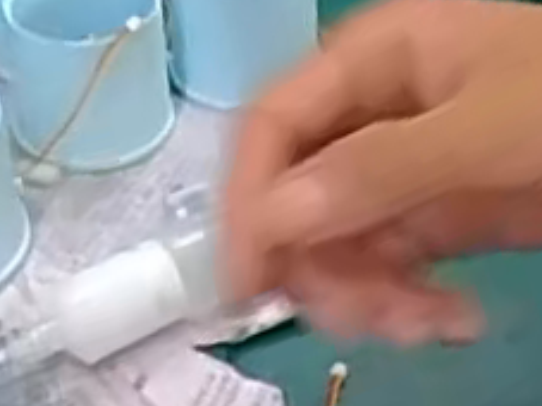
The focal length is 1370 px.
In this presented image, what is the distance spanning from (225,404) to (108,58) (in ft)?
0.384

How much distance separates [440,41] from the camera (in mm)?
312

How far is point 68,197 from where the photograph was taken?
1.489ft

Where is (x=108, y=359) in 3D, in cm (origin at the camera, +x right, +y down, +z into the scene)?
(-4.6, 4.4, 39.7)

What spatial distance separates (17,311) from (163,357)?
4.7cm

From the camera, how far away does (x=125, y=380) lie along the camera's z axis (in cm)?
39.4

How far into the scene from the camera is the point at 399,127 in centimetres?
29.7

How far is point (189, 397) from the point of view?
1.278ft

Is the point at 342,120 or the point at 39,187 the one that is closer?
the point at 342,120

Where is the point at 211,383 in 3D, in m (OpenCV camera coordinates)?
(-0.017, 0.051, 0.394)

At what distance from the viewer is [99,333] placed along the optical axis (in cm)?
39.3

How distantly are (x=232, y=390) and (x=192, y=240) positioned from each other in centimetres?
4.5

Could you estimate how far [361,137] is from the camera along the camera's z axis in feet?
0.974

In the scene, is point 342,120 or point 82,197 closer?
point 342,120

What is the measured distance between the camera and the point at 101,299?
15.45 inches

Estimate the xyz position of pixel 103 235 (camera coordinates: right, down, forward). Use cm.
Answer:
(-5.2, 1.0, 43.6)

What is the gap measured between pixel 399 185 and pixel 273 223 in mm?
28

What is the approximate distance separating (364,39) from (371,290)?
5.8 centimetres

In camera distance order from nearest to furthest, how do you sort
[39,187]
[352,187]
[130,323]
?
1. [352,187]
2. [130,323]
3. [39,187]

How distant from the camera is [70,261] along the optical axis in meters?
0.426

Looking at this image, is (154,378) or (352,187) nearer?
(352,187)

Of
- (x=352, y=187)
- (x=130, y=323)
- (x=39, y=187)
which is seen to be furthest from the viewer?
(x=39, y=187)

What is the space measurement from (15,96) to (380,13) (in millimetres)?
195
